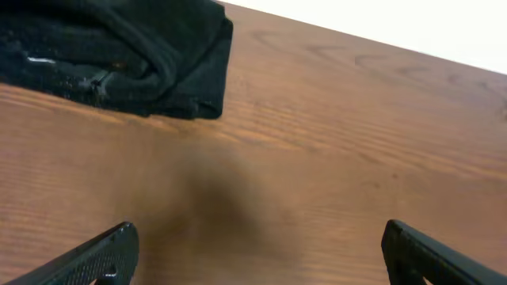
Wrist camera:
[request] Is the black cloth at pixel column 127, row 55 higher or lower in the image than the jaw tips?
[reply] higher
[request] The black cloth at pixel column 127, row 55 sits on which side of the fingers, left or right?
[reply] left
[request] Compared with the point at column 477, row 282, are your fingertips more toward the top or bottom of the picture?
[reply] top
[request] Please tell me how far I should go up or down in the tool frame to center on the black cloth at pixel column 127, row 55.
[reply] up 0.034 m
